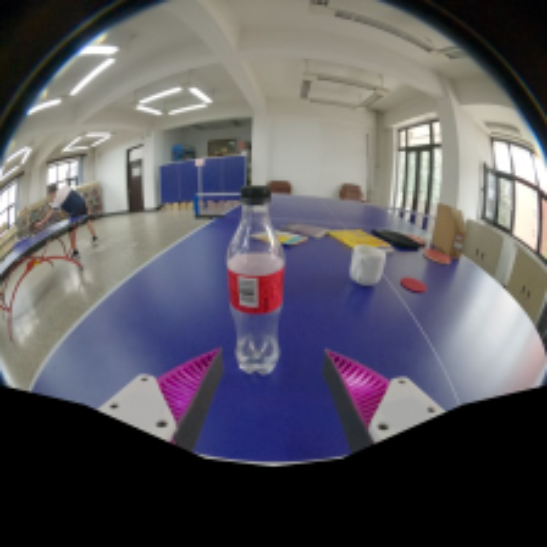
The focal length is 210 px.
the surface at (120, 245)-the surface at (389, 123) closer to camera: The surface at (120, 245).
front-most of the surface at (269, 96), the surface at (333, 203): The surface at (333, 203).
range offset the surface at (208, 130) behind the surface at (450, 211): 6.35 metres.
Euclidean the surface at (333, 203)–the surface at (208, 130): 8.06 metres.
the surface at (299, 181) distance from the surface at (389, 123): 3.48 metres.
